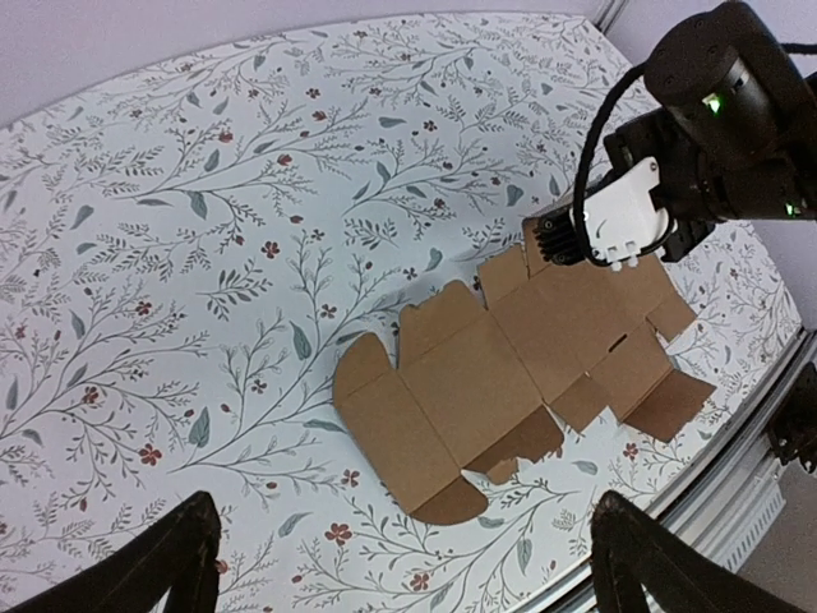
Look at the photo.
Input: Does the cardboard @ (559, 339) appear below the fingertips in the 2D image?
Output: no
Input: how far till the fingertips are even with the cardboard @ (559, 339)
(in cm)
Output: around 28.3 cm
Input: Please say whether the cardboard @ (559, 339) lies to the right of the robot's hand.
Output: yes
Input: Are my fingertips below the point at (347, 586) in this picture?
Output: no
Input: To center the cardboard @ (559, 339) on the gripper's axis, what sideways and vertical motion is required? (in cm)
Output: 14.6 cm right, 11.3 cm down
